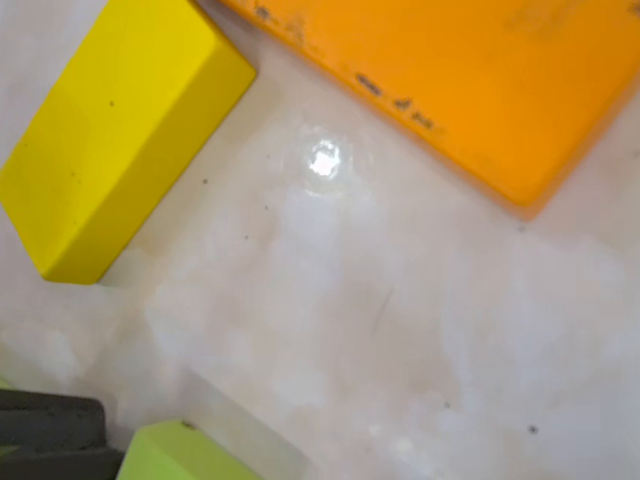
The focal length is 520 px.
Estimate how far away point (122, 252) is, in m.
0.122
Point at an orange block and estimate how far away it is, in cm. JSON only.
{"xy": [420, 20], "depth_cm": 7.9}
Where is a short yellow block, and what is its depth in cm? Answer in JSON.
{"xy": [123, 116], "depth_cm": 10.4}
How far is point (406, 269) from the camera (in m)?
0.092
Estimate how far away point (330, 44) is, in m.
0.085
